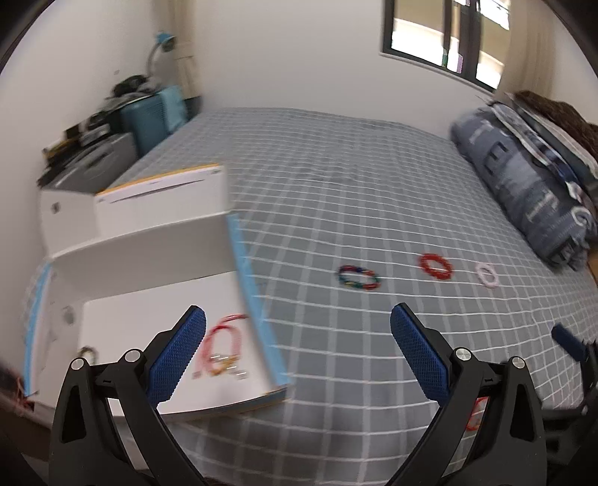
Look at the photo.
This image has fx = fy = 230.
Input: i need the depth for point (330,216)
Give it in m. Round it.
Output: 0.51m.
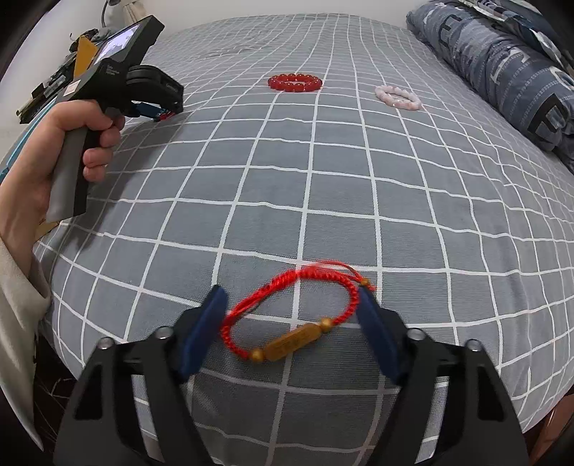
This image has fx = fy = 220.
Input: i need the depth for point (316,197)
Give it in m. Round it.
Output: 0.15m.
